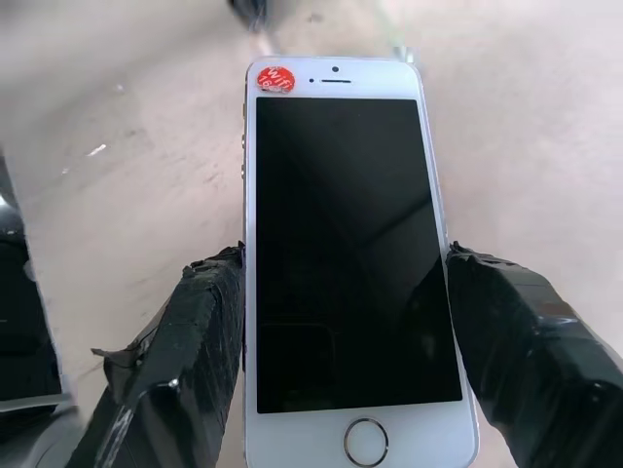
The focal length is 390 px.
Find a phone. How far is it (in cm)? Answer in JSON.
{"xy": [345, 245], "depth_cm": 9.8}
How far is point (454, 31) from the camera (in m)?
0.200
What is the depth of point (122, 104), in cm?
19.1
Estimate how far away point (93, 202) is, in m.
0.173
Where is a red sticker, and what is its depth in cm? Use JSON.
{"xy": [275, 78], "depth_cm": 11.4}
